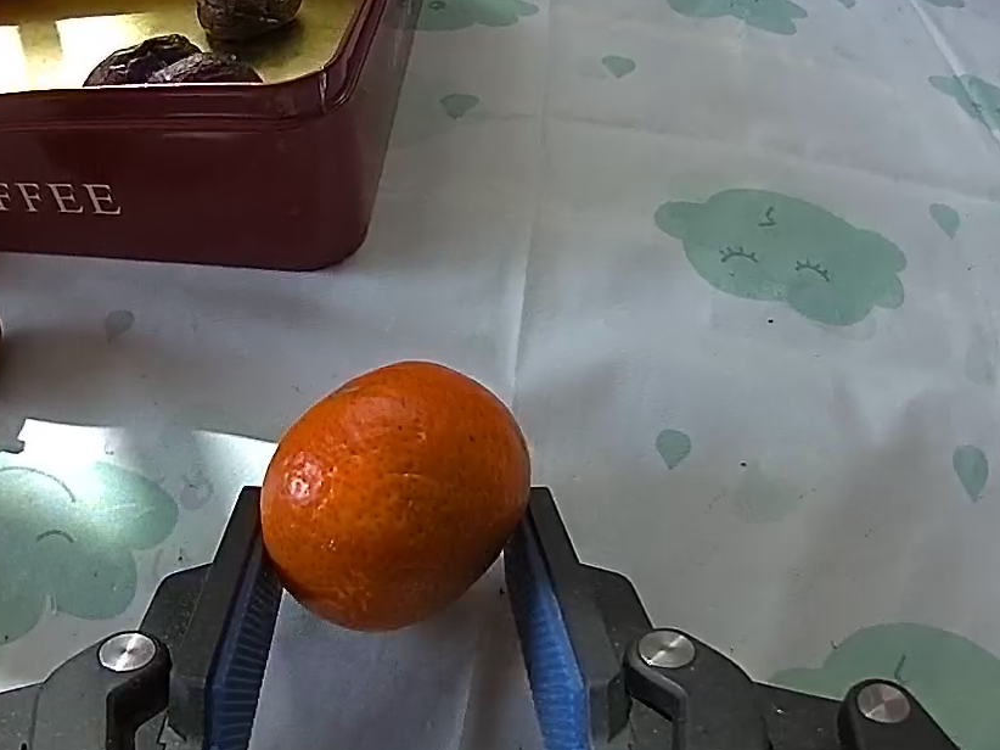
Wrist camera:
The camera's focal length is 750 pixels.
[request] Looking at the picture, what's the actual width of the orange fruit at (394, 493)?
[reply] 3.9 cm
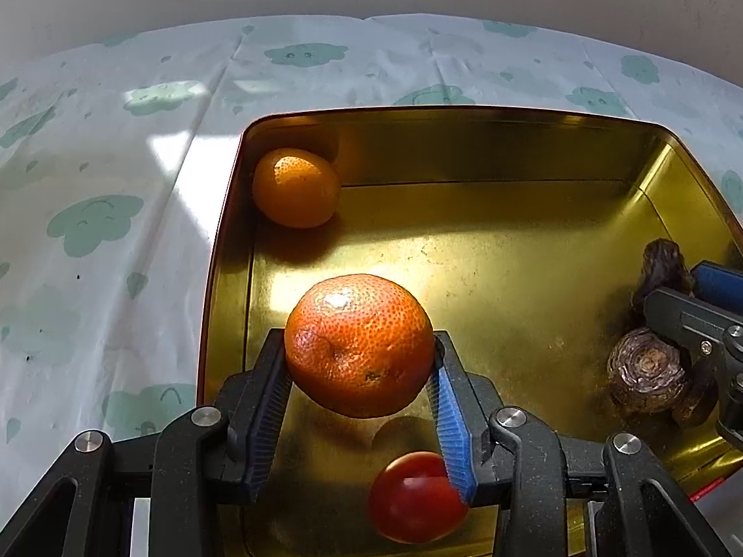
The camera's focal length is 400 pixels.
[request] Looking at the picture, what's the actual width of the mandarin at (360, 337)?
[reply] 3.9 cm
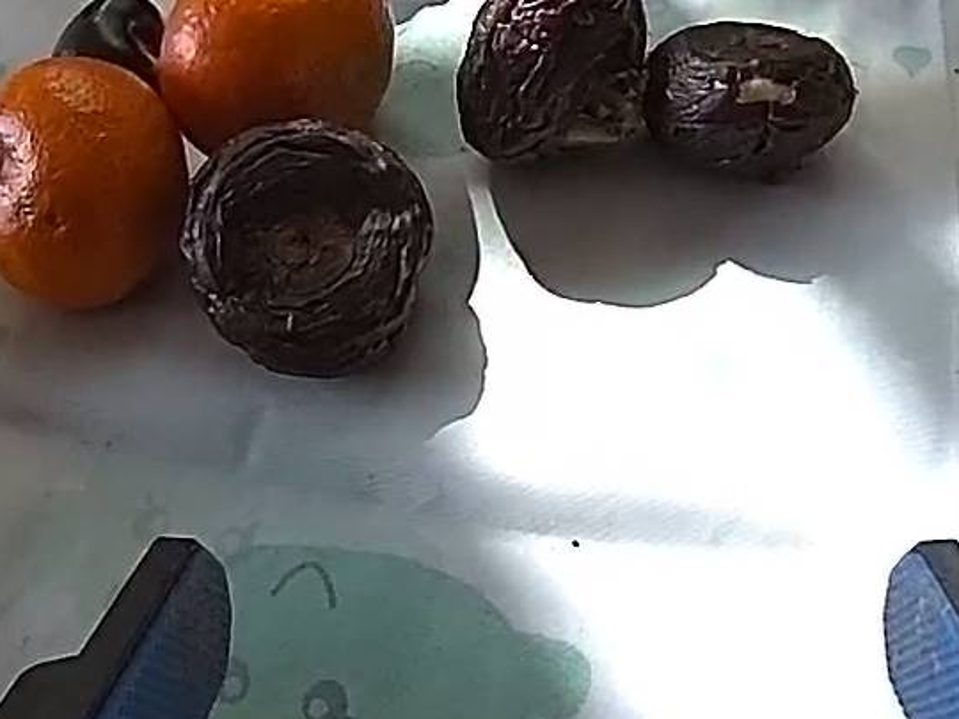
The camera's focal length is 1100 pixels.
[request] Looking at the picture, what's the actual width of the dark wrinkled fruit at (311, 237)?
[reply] 3.6 cm
